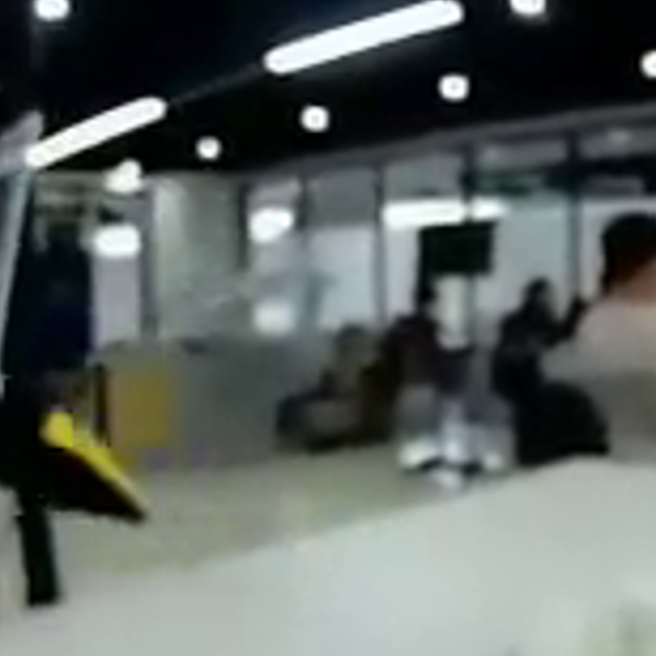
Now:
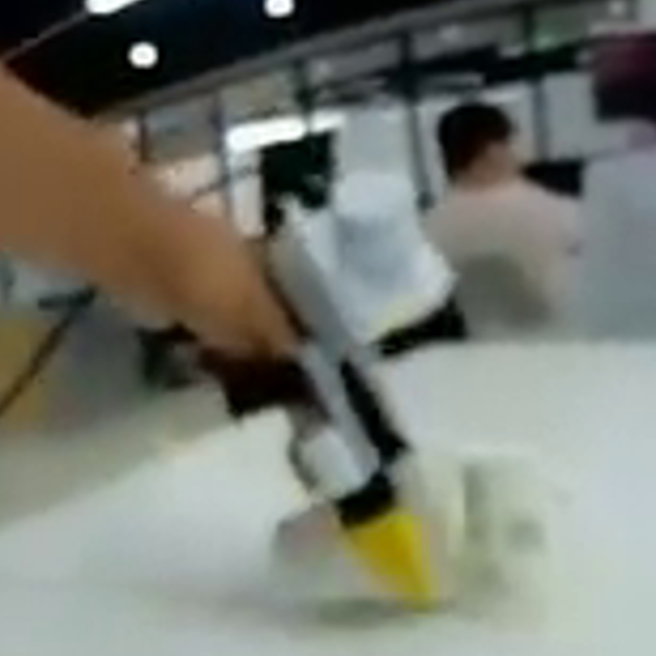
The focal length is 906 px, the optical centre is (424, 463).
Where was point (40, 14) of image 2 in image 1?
[220, 63]
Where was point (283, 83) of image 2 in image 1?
[448, 165]
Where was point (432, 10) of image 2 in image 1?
[604, 112]
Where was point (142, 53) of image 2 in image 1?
[314, 116]
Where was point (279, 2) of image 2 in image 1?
[453, 84]
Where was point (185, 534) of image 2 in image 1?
[327, 622]
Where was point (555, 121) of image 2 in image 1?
out of view
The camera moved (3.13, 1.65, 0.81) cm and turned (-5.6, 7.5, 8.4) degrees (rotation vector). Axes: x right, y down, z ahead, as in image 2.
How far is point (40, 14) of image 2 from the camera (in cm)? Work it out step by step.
Match in image 1: (220, 63)
Lens distortion: too large to triangulate
Estimated depth ~ 481.8 cm
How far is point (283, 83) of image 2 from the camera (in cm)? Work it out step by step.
Match in image 1: (448, 165)
Lens distortion: too large to triangulate
Estimated depth ~ 549.0 cm
